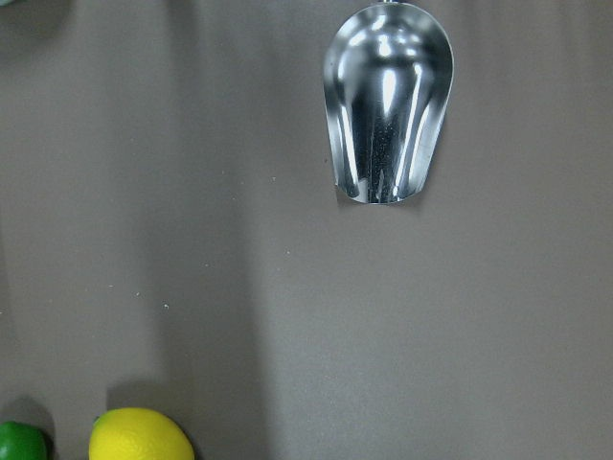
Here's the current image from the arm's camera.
depth reading for the spot at (x=179, y=278) = 37.8 cm
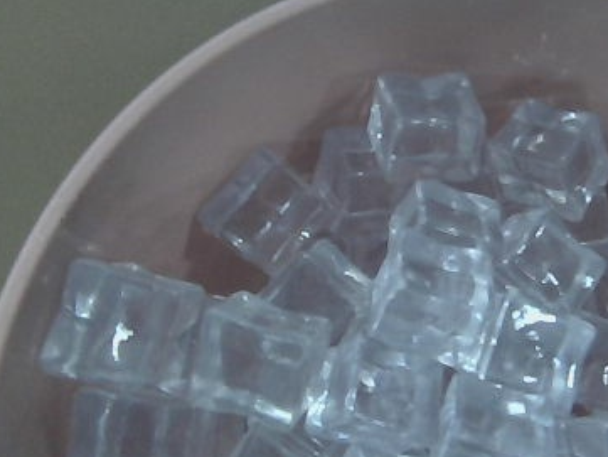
depth reading for the spot at (x=39, y=208) = 23.9 cm
